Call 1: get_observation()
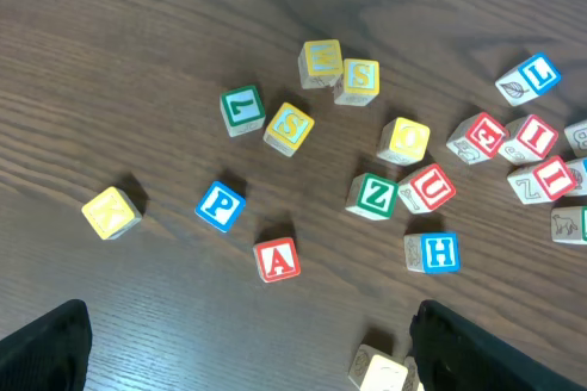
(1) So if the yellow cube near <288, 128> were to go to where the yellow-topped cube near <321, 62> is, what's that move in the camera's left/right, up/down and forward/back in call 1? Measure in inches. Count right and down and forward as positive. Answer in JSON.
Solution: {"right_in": 1.1, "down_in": -2.2, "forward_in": 0.4}
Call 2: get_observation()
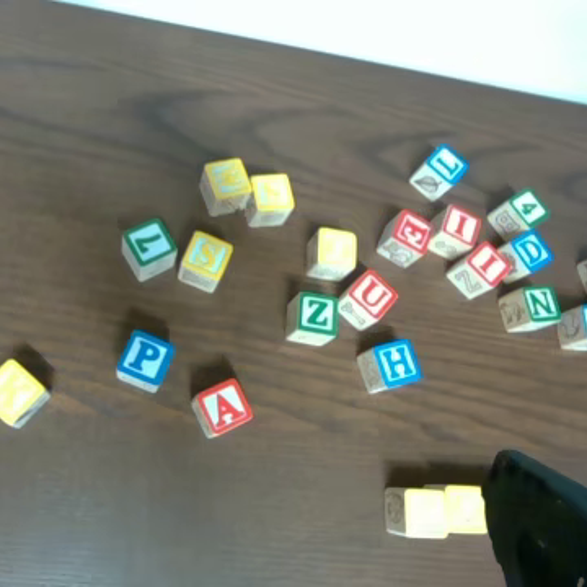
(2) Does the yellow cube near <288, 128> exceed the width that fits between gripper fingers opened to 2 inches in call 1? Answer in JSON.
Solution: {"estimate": false}
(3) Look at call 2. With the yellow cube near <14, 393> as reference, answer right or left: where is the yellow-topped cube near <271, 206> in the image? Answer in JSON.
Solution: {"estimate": "right"}
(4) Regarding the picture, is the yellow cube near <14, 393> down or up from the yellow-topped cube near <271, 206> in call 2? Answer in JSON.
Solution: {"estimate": "down"}
